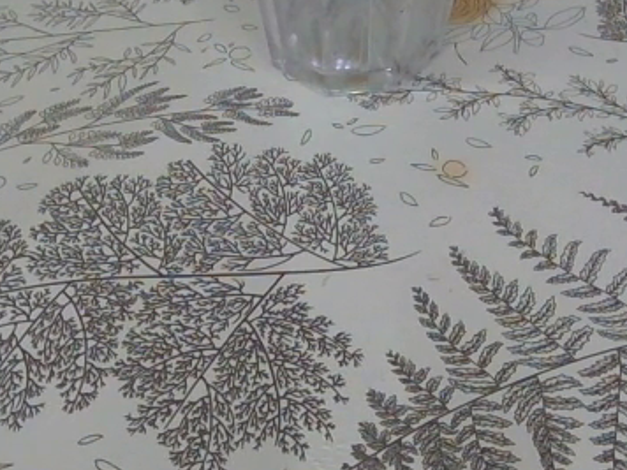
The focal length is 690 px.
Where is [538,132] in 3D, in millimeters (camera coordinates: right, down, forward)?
(74, -34, 228)

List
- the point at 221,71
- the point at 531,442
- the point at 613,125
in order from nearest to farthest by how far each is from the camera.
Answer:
the point at 531,442
the point at 613,125
the point at 221,71

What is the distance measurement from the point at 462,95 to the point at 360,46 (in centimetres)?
4.1

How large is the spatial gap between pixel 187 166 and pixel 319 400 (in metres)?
0.090

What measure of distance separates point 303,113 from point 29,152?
9.5 centimetres

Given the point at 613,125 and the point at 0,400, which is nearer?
the point at 0,400

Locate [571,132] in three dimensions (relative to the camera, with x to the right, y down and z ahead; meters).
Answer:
(0.085, -0.034, 0.227)

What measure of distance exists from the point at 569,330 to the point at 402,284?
0.045 meters

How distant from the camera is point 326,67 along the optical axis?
23.6cm

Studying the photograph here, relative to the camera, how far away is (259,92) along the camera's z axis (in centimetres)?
24.3

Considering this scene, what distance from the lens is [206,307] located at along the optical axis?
0.193 metres

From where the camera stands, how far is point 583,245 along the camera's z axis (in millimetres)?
201

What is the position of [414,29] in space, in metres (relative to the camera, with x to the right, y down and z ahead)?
(0.033, -0.068, 0.224)

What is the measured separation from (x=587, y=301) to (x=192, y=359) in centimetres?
10.7

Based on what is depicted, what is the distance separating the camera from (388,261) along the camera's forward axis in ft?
0.655

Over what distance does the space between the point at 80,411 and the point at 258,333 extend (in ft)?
0.161

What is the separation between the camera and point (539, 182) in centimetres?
21.5

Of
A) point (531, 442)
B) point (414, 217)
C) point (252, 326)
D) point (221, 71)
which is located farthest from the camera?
point (221, 71)

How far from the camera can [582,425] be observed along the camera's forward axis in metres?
0.170

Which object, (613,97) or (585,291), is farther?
(613,97)

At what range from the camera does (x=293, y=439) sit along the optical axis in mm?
170

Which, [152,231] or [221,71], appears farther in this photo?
[221,71]

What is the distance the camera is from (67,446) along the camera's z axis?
0.170 m
